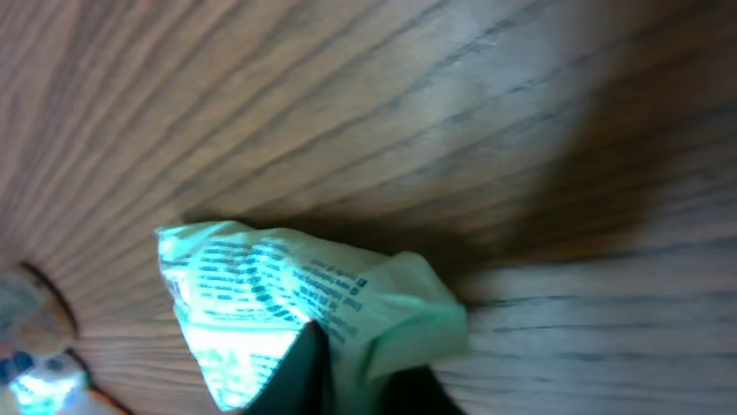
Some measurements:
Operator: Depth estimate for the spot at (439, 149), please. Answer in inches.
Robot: 3.5 in
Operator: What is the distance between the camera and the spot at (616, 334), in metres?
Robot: 0.089 m
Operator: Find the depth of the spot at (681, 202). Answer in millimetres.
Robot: 73 mm
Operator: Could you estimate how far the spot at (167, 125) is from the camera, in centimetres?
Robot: 12.8 cm
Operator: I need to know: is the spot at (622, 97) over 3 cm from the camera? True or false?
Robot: True
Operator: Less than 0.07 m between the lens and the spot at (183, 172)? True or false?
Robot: False
